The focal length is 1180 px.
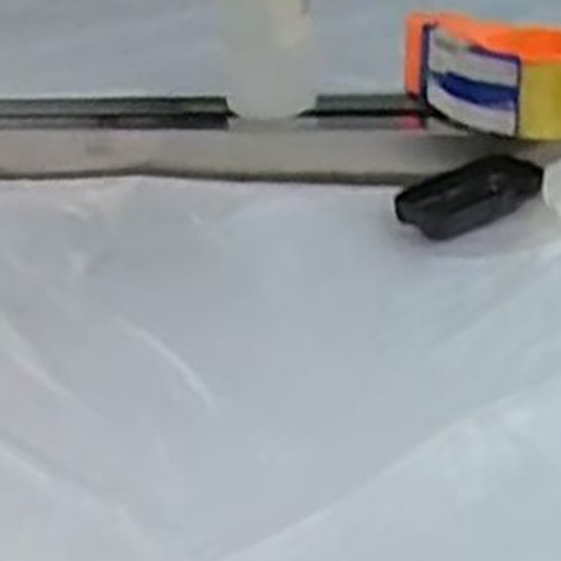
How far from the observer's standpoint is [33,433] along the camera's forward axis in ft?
2.093

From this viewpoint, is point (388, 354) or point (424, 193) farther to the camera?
point (424, 193)

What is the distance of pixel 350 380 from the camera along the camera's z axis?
2.189 feet

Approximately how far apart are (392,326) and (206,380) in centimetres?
12.2

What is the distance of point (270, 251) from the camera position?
31.76 inches

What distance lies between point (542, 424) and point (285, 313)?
18.0 cm

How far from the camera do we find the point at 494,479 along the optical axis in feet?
1.867

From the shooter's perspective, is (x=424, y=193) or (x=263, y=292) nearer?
(x=263, y=292)

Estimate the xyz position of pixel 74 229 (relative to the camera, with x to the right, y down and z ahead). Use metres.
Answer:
(-0.150, -0.037, 0.861)

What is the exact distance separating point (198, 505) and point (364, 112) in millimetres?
475

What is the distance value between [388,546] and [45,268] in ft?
1.229

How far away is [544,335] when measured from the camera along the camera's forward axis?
69.4 centimetres

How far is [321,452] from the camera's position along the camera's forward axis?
60.5cm

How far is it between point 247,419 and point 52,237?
0.282 metres

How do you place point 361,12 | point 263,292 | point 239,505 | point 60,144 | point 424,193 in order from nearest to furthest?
point 239,505, point 263,292, point 424,193, point 60,144, point 361,12

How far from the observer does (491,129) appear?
87.8 cm

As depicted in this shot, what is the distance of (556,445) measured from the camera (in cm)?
59.7

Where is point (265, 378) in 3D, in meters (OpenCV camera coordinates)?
(-0.009, 0.056, 0.670)

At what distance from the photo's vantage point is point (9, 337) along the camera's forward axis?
737 millimetres

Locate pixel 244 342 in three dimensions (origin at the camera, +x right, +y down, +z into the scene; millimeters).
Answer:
(-21, 37, 700)

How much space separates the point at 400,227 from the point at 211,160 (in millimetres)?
190

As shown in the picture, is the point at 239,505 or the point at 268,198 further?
the point at 268,198

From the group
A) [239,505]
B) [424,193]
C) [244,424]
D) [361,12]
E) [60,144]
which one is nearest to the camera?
[239,505]
